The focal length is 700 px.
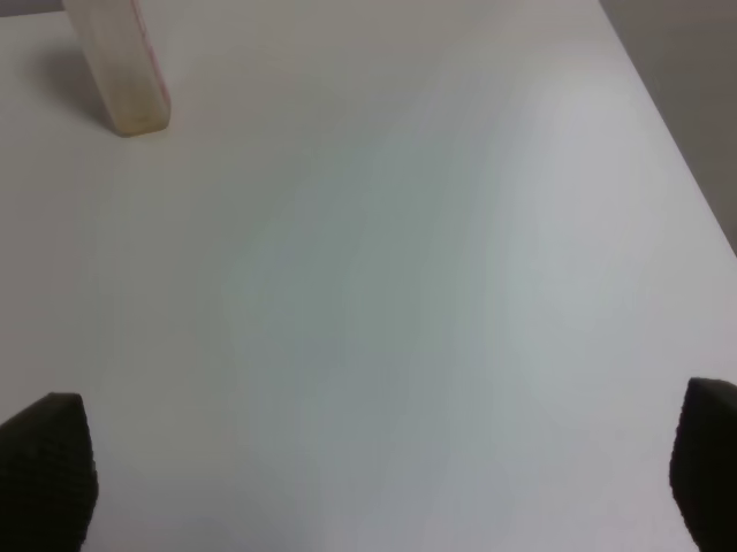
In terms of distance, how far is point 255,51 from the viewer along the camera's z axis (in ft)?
1.857

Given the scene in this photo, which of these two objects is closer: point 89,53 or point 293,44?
point 89,53

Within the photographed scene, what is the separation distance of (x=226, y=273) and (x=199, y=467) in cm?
12.3

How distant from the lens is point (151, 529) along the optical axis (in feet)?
1.070

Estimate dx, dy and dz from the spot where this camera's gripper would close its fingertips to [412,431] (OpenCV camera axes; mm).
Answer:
(19, 50, 241)

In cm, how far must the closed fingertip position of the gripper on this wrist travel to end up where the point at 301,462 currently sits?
24.0

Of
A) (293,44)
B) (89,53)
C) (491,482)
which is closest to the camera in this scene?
(491,482)

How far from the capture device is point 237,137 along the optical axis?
500mm

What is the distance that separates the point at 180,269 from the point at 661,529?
0.965 feet

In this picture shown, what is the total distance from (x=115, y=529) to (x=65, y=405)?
246 millimetres

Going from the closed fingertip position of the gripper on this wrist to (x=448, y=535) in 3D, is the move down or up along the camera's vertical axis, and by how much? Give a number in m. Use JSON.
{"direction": "down", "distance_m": 0.090}

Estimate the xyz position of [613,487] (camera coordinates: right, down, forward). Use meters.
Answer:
(0.118, 0.103, 0.346)

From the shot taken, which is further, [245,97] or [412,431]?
[245,97]

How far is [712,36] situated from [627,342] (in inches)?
17.19

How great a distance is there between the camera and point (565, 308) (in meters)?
0.413

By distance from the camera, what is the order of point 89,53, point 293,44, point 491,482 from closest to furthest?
point 491,482, point 89,53, point 293,44

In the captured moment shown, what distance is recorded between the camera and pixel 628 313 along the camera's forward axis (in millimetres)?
413

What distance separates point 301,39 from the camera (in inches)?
22.78

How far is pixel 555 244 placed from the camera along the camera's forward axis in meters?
0.445

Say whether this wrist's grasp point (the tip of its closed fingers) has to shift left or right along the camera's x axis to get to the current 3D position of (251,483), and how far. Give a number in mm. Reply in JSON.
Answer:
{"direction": "left", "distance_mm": 60}

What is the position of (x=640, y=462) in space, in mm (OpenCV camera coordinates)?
(135, 93, 355)

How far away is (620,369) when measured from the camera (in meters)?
0.388

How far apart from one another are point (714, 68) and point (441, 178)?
39.4cm

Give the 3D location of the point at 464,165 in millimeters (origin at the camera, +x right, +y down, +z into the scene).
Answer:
(65, -78, 490)

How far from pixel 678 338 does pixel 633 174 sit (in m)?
0.137

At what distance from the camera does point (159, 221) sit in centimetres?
44.7
